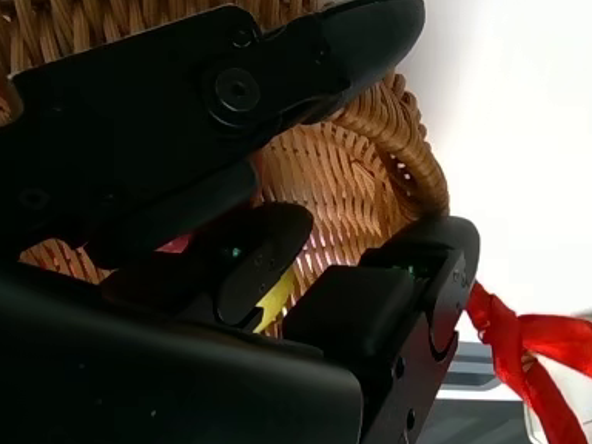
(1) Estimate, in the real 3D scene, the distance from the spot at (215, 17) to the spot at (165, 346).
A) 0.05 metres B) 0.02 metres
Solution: A
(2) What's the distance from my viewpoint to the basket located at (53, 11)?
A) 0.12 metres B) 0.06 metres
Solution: A
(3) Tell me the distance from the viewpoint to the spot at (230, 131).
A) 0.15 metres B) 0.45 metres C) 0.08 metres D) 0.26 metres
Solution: C
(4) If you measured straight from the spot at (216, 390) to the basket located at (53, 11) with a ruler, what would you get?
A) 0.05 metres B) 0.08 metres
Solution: B
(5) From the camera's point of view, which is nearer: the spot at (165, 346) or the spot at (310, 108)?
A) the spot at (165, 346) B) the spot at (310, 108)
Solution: A
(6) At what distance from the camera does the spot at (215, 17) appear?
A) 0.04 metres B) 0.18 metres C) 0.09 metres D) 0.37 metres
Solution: C
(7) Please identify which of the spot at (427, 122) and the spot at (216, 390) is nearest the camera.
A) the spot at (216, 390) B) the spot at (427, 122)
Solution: A
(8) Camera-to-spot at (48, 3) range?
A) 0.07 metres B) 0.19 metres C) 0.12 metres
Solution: C
